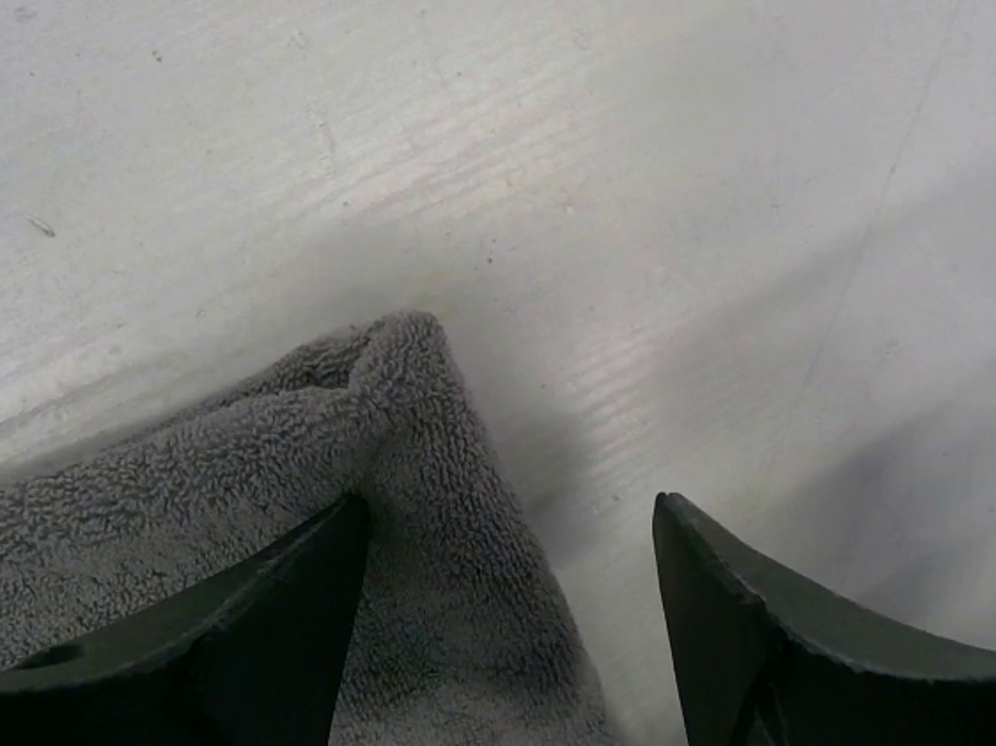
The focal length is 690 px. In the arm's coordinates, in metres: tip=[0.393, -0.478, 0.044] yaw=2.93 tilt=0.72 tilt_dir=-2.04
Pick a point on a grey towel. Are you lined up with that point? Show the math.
Grey towel: pixel (470, 702)
Going straight down, the gripper lands at: (507, 496)
Offset right in the picture ~ -0.008 m
Offset up in the picture ~ -0.056 m
Picture right, in the arm's axes = (cos(yaw), sin(yaw)) = (cos(2.93), sin(2.93)) = (-0.978, 0.210)
Picture up, in the arm's axes = (-sin(yaw), cos(yaw)) = (-0.210, -0.978)
Move = offset right * picture right + offset up * picture up = -0.008 * (-0.978, 0.210) + (-0.056) * (-0.210, -0.978) = (0.020, 0.053) m
Target = tip + move = (0.393, -0.478) + (0.020, 0.053) = (0.413, -0.425) m
Length of the move = sqrt(0.020**2 + 0.053**2) = 0.057 m
Lined up (within 0.02 m)? 0.057 >= 0.02, so no
